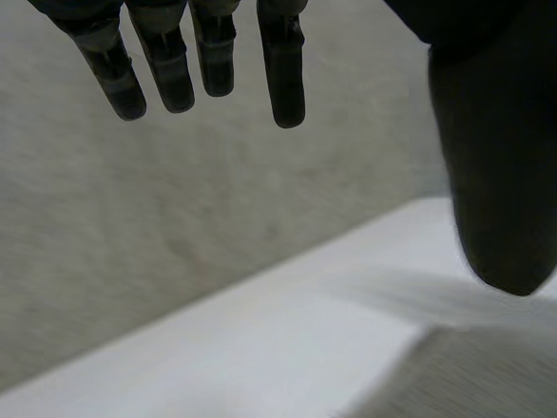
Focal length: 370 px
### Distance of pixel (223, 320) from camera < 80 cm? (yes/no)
Yes

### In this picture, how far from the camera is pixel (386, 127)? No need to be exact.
About 90 cm.

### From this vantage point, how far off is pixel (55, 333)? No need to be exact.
58 cm from the camera.

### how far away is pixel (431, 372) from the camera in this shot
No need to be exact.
About 31 cm.

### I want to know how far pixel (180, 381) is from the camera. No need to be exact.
That's 40 cm.

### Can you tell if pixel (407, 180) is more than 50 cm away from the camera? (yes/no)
Yes

